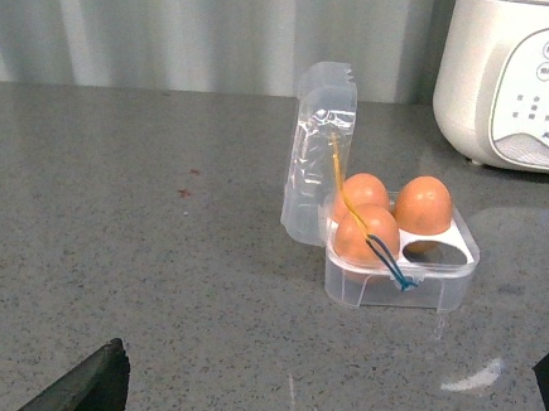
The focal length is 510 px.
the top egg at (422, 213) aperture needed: 3.9 cm
